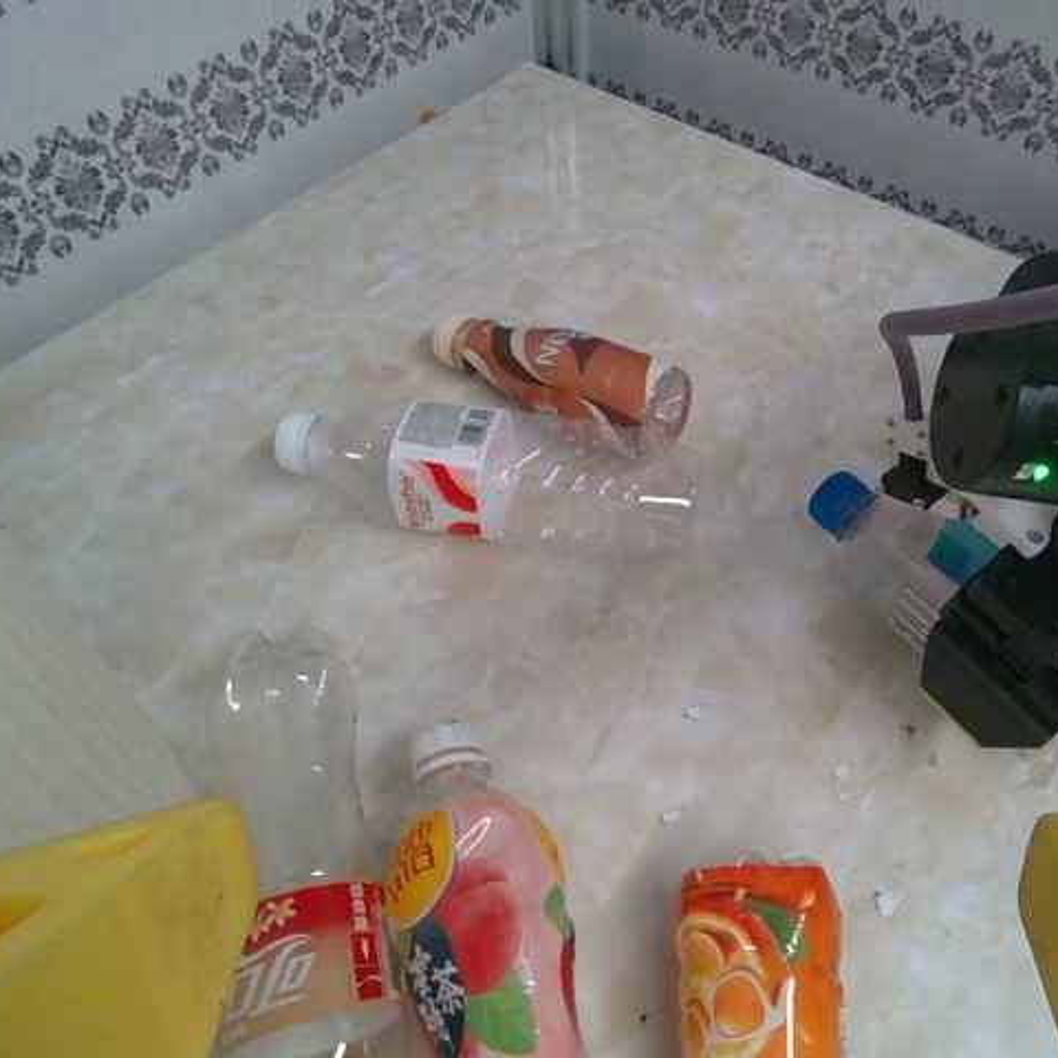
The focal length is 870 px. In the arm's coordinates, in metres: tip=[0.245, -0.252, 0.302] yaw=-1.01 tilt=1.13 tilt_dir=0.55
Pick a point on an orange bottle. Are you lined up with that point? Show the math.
Orange bottle: pixel (624, 397)
Going straight down, the gripper lands: below the picture
Offset right in the picture ≈ -0.001 m
Offset up in the picture ≈ 0.311 m
Picture right, in the arm's axes = (cos(yaw), sin(yaw)) = (cos(-1.01), sin(-1.01)) = (0.532, -0.847)
Picture up, in the arm's axes = (-sin(yaw), cos(yaw)) = (0.847, 0.532)
Move = offset right * picture right + offset up * picture up = -0.001 * (0.532, -0.847) + 0.311 * (0.847, 0.532) = (0.263, 0.166) m
New position = tip + move = (0.245, -0.252) + (0.263, 0.166) = (0.508, -0.086) m
Distance to move = sqrt(0.263^2 + 0.166^2) = 0.311 m
Lined up (within 0.02 m)? 0.311 >= 0.02, so no
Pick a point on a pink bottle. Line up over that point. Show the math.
Pink bottle: pixel (477, 887)
Going straight down, the gripper lands: below the picture
Offset right in the picture ≈ -0.049 m
Offset up in the picture ≈ 0.061 m
Picture right, in the arm's axes = (cos(yaw), sin(yaw)) = (cos(-1.01), sin(-1.01)) = (0.532, -0.847)
Picture up, in the arm's axes = (-sin(yaw), cos(yaw)) = (0.847, 0.532)
Move = offset right * picture right + offset up * picture up = -0.049 * (0.532, -0.847) + 0.061 * (0.847, 0.532) = (0.026, 0.074) m
New position = tip + move = (0.245, -0.252) + (0.026, 0.074) = (0.271, -0.178) m
Distance to move = sqrt(0.026^2 + 0.074^2) = 0.078 m
Lined up before moving (within 0.02 m)? 0.078 >= 0.02, so no
